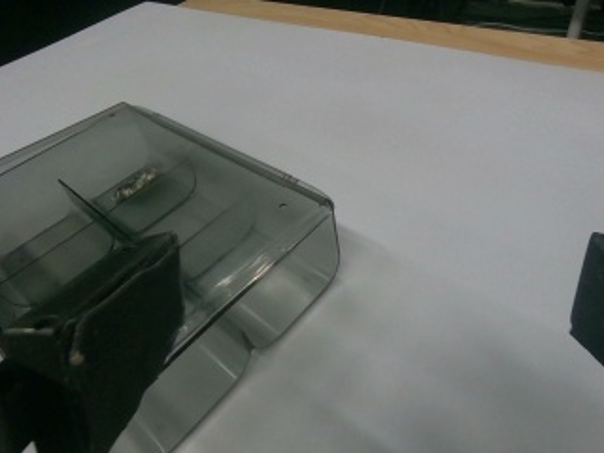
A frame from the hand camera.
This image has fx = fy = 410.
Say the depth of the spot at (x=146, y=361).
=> 72 millimetres
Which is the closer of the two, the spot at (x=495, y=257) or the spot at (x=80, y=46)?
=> The spot at (x=495, y=257)
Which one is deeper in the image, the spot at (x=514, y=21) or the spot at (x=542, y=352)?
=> The spot at (x=514, y=21)
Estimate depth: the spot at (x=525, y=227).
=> 206 millimetres
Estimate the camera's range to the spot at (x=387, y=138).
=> 279 millimetres
